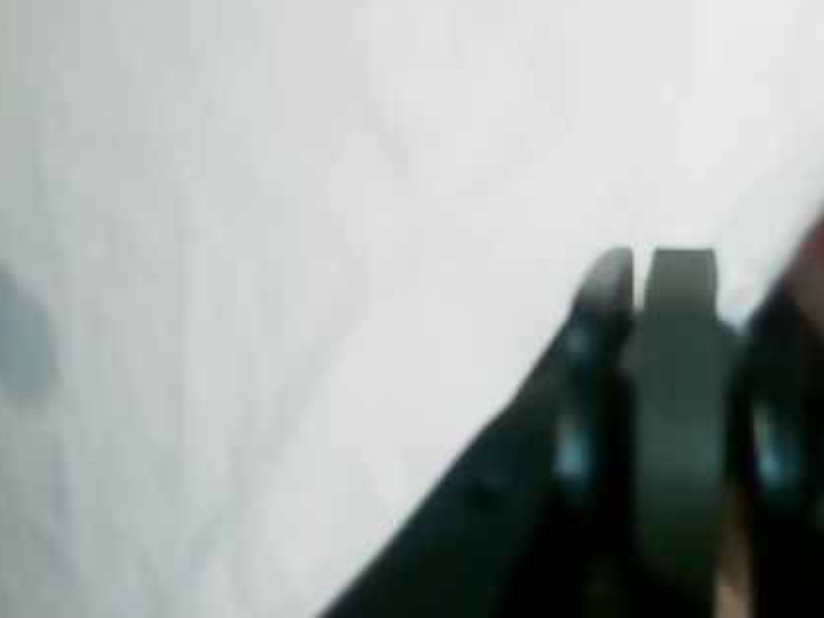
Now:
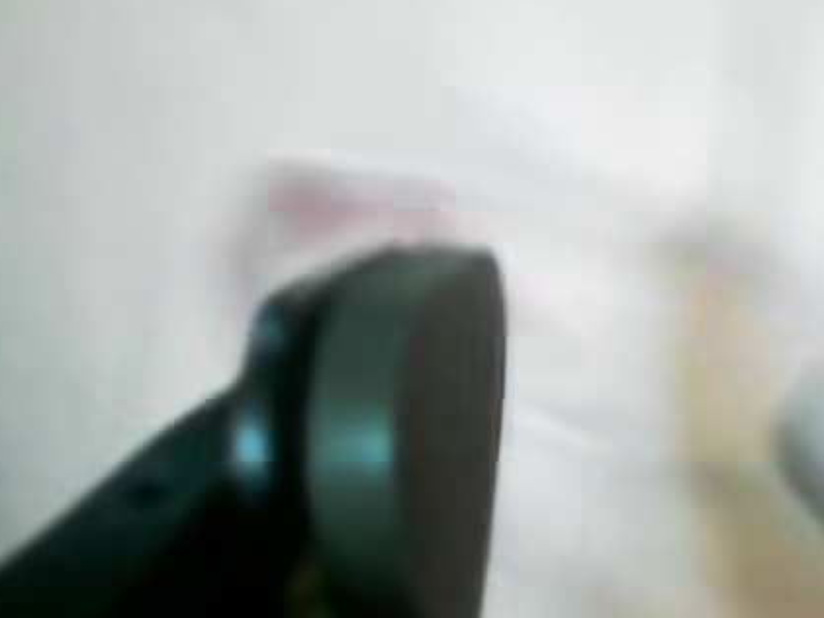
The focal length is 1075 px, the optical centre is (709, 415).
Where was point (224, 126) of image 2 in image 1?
[372, 271]
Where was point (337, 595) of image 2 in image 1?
on the gripper
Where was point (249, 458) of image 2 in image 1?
on the gripper
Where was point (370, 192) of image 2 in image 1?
hidden
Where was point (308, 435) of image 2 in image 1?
on the gripper
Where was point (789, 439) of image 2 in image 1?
out of view
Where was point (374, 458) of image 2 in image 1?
moved
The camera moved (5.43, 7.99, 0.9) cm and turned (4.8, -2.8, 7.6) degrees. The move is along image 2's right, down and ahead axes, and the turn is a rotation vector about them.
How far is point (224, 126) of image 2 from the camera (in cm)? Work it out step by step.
Match in image 1: (372, 271)
Lens distortion: small
Corrected for the turn = (372, 271) rotated by (-4.8, 2.8, -7.6) degrees = (421, 404)
Parallax in y = 404 − 126 = 278 px
Pixels from centre = 404 − 415 = -11 px
Depth = (focal length × move down − pixels from centre × move ahead) ÷ parallax = (1075 × 7.99 − (-11) × 0.9) ÷ 278 = (8589.25 − (-9.9)) ÷ 278 = 8599.15 ÷ 278 = 30.9 cm
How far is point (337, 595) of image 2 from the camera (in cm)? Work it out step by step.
Match in image 1: it moves with the camera, so can't triangulate
Estimated depth ≈ 8.6 cm
